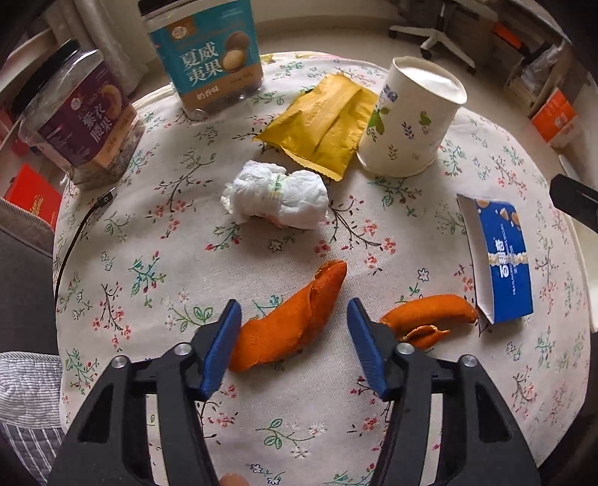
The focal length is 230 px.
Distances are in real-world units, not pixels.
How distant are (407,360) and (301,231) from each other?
10.3cm

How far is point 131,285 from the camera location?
14.6 centimetres

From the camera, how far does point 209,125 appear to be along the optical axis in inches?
7.42

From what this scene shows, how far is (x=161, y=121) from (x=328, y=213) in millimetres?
224

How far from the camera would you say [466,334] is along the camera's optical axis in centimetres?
11.6

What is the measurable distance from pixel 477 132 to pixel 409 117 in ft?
0.54

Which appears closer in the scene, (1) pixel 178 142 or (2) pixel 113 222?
(2) pixel 113 222

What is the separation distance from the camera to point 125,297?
0.468 ft

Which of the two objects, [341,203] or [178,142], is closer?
[341,203]

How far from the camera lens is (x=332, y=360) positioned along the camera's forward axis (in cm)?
12.1

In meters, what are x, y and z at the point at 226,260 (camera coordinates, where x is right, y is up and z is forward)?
(-0.044, -0.008, 0.146)

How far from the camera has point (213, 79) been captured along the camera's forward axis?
16.6 centimetres

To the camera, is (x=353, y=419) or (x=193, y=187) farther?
(x=193, y=187)

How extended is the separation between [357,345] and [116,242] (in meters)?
0.20

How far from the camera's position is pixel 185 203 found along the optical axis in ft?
0.54

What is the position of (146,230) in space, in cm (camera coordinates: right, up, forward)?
(-12.0, 1.4, 15.9)

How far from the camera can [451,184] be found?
157 mm
